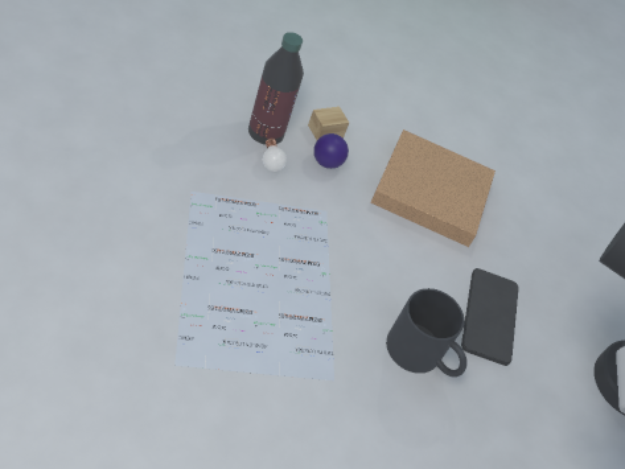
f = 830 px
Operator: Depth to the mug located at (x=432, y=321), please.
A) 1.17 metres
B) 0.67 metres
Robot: A)
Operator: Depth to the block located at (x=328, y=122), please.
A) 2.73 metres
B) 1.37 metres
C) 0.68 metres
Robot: B)
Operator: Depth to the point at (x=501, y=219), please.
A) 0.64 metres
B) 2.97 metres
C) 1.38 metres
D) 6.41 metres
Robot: C)
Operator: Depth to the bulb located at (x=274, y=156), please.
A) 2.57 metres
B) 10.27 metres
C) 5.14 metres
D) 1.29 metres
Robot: D)
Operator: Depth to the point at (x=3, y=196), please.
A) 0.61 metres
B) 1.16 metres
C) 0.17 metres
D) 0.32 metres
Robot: B)
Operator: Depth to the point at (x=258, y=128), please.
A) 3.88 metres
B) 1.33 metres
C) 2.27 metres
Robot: B)
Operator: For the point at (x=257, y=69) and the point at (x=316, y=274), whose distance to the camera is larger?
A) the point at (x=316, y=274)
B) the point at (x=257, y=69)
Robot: B)
